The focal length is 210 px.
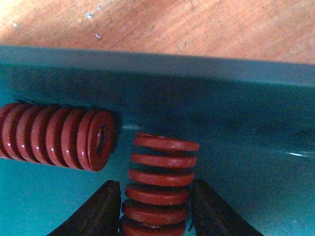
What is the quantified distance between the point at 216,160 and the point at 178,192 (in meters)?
0.032

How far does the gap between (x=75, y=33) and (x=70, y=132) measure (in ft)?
0.232

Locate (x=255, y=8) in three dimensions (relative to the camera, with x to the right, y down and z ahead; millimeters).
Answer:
(53, -60, 114)

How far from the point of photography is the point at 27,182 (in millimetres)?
120

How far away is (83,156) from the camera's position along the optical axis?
88 mm

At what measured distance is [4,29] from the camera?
0.134m

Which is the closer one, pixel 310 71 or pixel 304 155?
pixel 310 71

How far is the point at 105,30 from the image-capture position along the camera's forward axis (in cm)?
12.5

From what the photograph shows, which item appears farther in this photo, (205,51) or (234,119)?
(205,51)

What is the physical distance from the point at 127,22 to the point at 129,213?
0.336 ft

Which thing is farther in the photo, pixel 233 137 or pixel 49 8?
pixel 49 8

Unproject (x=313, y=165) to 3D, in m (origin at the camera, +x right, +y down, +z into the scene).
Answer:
(0.076, 0.023, 0.102)

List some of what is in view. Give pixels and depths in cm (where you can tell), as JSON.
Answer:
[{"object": "red spring", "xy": [161, 178], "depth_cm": 8.3}, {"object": "tray wall", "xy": [227, 97]}]

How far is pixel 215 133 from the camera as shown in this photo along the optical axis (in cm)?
10.5

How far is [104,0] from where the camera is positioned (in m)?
0.127

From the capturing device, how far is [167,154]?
8.9 centimetres

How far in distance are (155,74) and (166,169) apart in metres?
0.049

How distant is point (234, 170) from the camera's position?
0.106 metres
